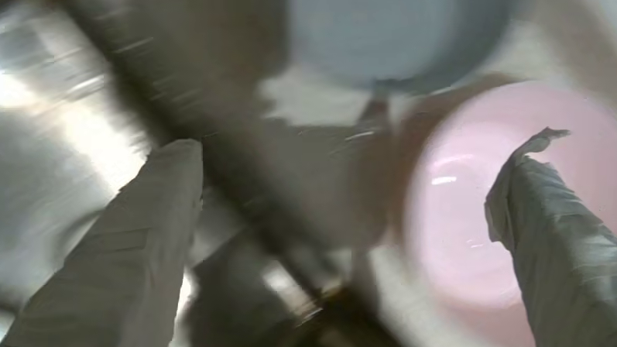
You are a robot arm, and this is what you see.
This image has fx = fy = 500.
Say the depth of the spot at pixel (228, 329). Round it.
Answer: 42 cm
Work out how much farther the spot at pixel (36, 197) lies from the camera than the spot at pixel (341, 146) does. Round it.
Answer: 16 cm
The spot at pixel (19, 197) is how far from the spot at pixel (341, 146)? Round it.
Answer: 31 cm
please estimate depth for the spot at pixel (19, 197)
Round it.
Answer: 42 cm
